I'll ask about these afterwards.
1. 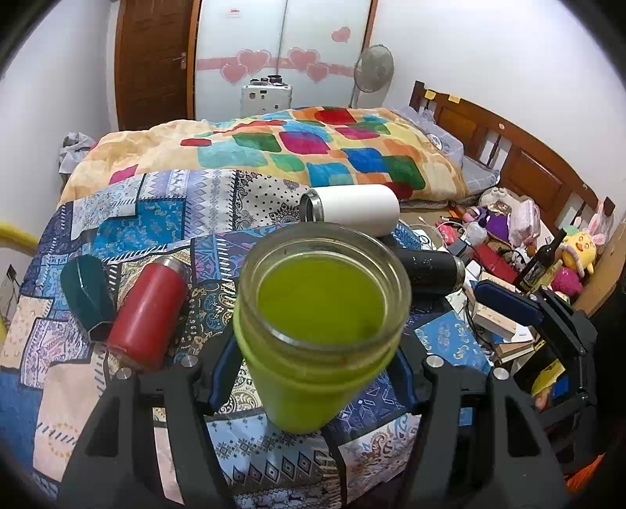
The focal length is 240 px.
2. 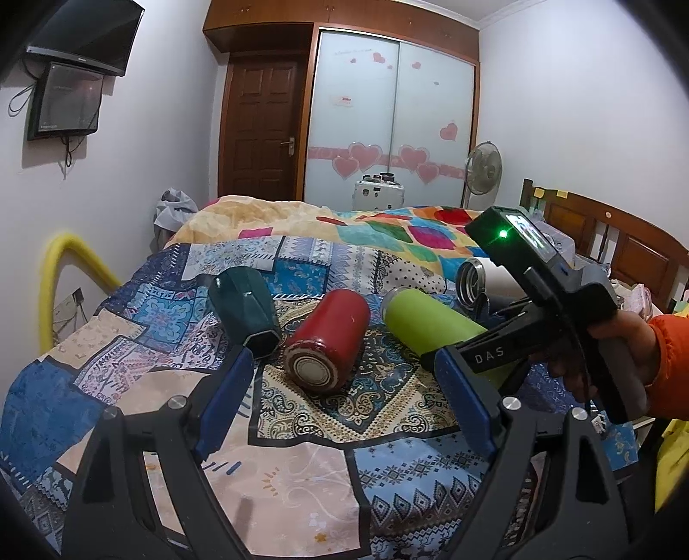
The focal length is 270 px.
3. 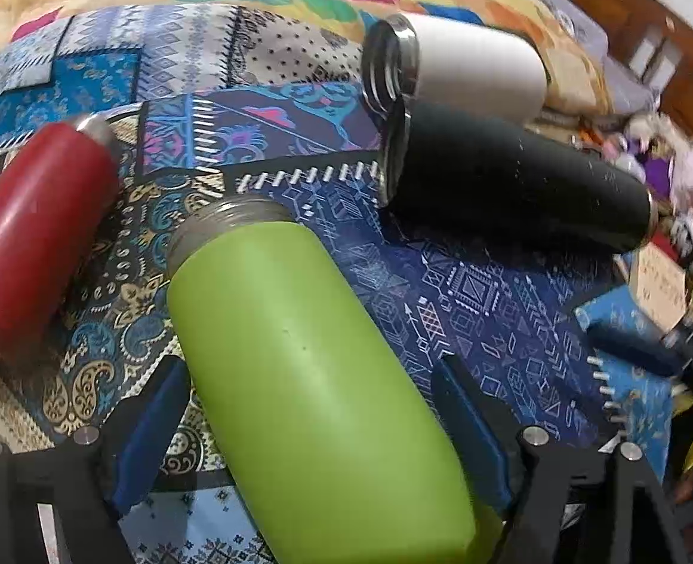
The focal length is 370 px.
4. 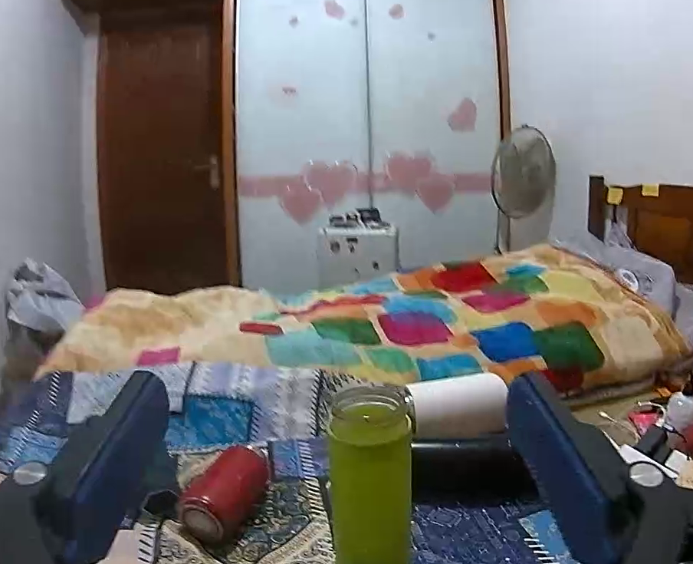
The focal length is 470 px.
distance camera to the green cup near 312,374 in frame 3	0.09 m
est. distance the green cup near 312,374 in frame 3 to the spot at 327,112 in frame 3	0.21 m
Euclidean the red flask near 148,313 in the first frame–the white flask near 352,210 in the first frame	0.27 m
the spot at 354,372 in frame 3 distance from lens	0.10 m
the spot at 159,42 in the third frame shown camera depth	0.32 m
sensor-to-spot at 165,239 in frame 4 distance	2.88 m
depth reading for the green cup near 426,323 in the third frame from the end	0.26 m
